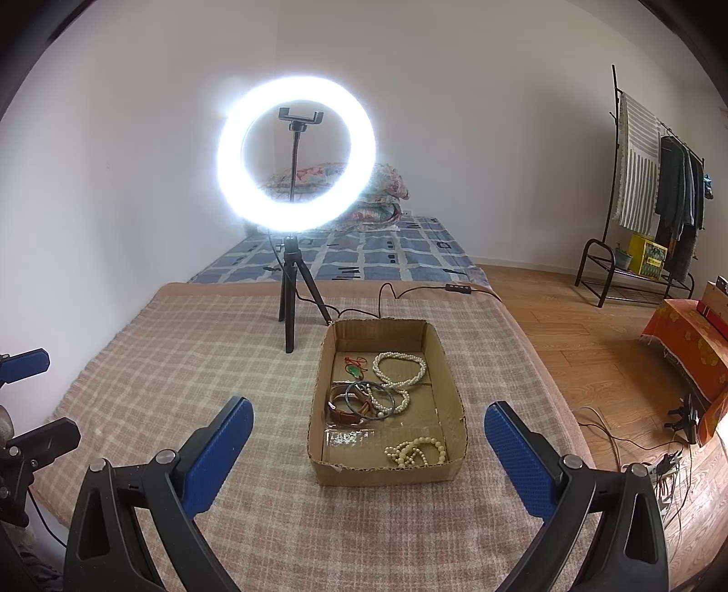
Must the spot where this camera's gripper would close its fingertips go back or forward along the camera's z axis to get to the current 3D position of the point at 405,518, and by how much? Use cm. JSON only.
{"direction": "forward", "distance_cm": 11.7}

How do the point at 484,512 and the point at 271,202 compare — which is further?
the point at 271,202

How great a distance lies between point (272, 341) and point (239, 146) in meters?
0.368

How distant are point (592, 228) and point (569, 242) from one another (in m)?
0.260

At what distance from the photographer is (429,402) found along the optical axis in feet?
1.269

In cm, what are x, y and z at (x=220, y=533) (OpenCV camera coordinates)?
(-16.2, 24.2, 21.0)

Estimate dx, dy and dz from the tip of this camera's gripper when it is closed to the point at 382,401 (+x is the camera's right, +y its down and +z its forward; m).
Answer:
(0.023, 0.085, 0.261)

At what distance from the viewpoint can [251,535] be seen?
21.6 cm

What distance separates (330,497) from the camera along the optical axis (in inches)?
10.52

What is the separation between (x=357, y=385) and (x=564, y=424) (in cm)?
32.5

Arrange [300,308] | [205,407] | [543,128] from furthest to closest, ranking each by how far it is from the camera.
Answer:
[543,128] → [300,308] → [205,407]

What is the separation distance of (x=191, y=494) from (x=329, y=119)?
1.813 m

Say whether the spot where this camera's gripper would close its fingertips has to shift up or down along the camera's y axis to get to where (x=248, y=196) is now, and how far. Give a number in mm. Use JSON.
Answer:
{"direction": "up", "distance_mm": 239}

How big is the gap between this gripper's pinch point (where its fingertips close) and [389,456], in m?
0.224

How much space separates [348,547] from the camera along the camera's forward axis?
8.52 inches

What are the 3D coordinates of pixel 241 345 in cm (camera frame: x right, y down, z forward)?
(-24.2, 5.5, 50.9)

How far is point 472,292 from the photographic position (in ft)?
2.331

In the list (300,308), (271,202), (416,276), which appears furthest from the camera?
(416,276)

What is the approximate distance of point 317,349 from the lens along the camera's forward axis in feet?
1.656

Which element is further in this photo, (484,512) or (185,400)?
(185,400)

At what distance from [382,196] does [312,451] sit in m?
1.151

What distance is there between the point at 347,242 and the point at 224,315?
672mm

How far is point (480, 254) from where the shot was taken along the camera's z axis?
1796mm

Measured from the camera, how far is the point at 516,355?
464 millimetres

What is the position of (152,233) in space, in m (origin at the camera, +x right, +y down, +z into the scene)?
(-0.634, -0.247, 0.626)

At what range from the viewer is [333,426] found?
1.149ft
